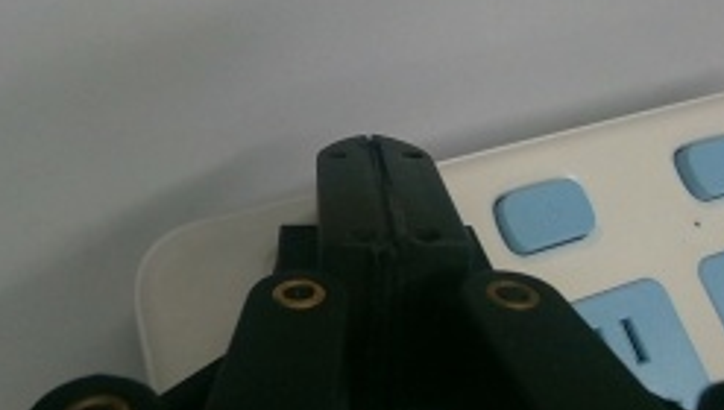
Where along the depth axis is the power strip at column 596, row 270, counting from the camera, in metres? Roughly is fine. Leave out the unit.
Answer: 0.12
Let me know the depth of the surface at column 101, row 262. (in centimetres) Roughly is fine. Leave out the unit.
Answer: 13
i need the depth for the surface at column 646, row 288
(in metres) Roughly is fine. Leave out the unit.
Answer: 0.12
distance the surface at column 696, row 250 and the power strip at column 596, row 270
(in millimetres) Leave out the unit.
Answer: 22
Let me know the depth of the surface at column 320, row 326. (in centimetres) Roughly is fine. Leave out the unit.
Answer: 7
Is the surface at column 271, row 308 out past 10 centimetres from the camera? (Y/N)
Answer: N
